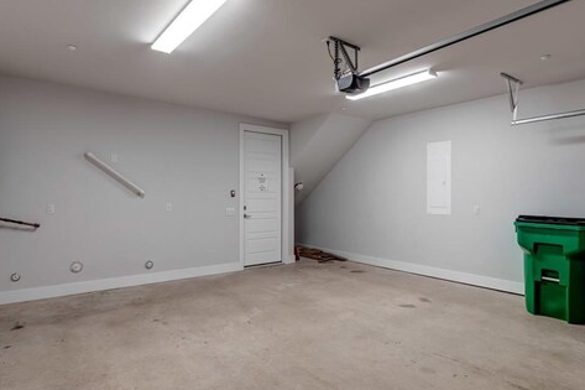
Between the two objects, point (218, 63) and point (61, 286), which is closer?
point (218, 63)

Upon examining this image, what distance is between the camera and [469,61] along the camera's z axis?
11.8ft

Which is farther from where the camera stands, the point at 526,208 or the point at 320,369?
the point at 526,208

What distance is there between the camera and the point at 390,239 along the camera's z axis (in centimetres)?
611

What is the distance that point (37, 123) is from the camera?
418 centimetres

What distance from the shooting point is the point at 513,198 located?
4675mm

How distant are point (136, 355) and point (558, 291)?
4067 mm

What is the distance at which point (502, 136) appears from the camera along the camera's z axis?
478 cm

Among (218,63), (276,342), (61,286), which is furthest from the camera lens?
(61,286)

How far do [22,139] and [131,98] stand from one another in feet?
4.61

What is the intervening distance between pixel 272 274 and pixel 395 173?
2640 mm

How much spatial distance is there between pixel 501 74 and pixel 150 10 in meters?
3.64

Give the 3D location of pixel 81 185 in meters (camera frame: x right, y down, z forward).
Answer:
(-2.72, -0.13, 4.47)

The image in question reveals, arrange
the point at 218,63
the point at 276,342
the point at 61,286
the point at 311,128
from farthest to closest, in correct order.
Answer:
the point at 311,128
the point at 61,286
the point at 218,63
the point at 276,342

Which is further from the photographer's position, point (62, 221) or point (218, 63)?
point (62, 221)

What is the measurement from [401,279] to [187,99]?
4097 millimetres

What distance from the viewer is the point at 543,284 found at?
12.5ft

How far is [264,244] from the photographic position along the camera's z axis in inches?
248

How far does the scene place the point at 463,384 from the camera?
7.84ft

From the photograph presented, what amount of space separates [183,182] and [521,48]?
4.40m

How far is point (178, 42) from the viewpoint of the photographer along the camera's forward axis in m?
3.05

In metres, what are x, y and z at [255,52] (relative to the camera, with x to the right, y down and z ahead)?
(-0.36, -1.35, 3.36)

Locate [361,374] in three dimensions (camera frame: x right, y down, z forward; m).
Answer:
(0.48, 1.27, 2.50)
